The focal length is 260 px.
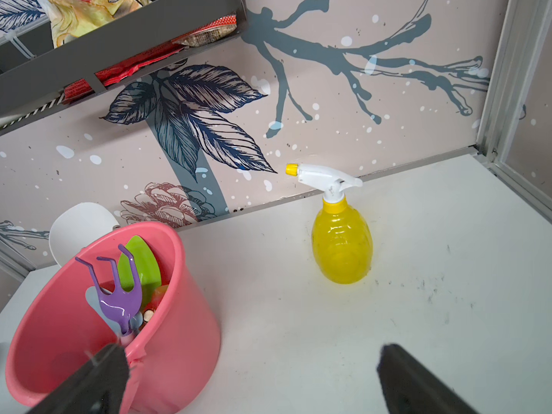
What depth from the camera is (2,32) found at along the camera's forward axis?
15.52 inches

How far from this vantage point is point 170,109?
508mm

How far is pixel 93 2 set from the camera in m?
0.282

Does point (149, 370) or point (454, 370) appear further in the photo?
point (454, 370)

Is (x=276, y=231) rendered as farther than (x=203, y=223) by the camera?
No

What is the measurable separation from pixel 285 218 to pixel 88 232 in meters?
0.395

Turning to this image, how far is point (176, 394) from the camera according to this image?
0.308 meters

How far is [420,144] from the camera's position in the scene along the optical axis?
1.956ft

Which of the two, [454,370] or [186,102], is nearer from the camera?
[454,370]

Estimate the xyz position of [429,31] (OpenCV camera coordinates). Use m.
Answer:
(0.266, -0.286, 0.480)

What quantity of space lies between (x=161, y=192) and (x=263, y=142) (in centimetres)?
27.7

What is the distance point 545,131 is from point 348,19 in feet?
1.217

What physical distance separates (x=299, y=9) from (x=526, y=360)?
1.752 ft

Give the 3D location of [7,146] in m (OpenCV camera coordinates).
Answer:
(-0.579, -0.121, 0.507)

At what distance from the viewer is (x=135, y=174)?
0.580 meters

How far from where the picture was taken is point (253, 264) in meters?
0.488

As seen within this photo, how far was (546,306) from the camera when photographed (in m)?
0.336

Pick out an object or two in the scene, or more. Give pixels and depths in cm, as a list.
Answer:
- pink bucket (186, 340): 29.6 cm
- yellow spray bottle (342, 249): 36.8 cm
- purple rake (116, 304): 33.3 cm
